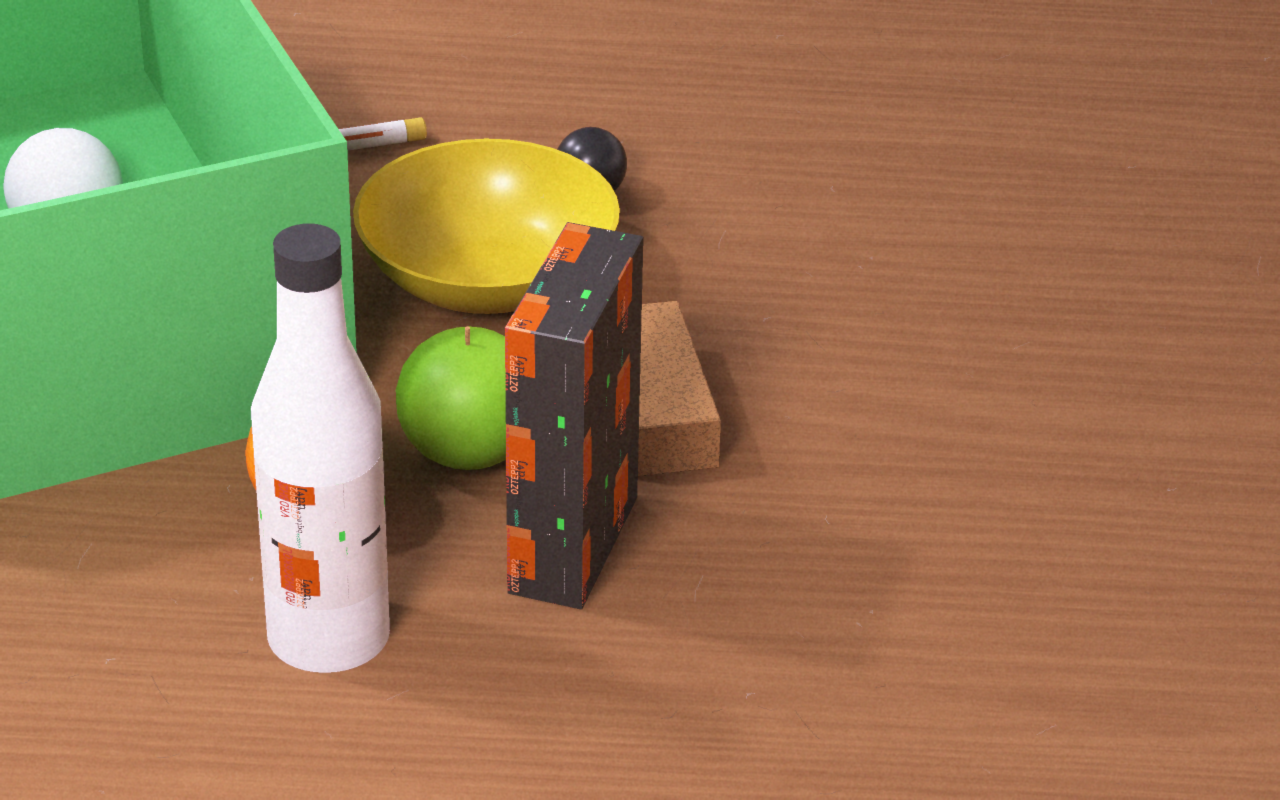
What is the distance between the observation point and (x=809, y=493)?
1.62 m

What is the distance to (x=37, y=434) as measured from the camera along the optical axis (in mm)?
1592

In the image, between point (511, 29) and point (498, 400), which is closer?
point (498, 400)

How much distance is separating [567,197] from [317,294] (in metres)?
0.42

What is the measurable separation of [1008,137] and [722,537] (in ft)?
1.40

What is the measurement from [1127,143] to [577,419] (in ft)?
1.84

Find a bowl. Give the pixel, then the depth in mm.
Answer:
(476, 218), 1804 mm

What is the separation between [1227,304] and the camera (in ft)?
5.79

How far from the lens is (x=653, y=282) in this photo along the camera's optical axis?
1.77 m

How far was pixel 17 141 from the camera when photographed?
187.1cm

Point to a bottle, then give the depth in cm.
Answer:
(319, 470), 143.0 cm

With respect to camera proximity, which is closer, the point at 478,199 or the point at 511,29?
the point at 478,199

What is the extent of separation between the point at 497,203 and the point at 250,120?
164 mm

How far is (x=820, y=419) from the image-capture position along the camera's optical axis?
167.2cm

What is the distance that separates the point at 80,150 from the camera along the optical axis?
174.9 centimetres

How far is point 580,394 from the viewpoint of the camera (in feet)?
4.80

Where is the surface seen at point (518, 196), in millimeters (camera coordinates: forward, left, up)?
(1806, 70, 118)

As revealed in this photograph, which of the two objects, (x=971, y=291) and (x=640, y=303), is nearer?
(x=640, y=303)

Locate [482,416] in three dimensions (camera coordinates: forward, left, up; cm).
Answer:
(158.8, 8.0, -0.8)
